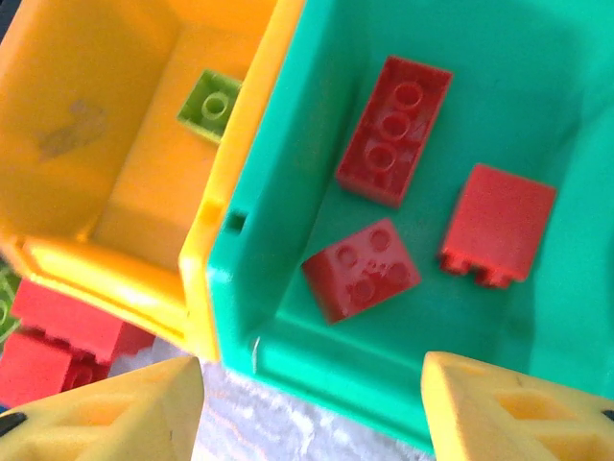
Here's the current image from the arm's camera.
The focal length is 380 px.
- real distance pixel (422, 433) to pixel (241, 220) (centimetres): 10.2
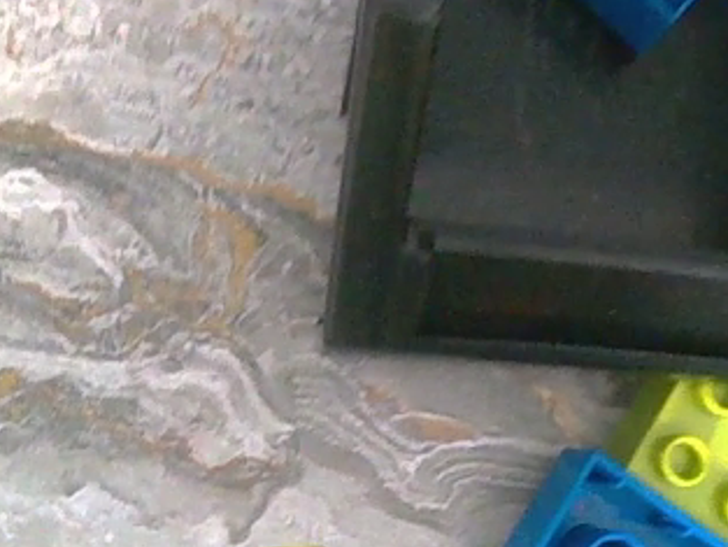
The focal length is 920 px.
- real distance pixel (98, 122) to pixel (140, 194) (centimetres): 1.7
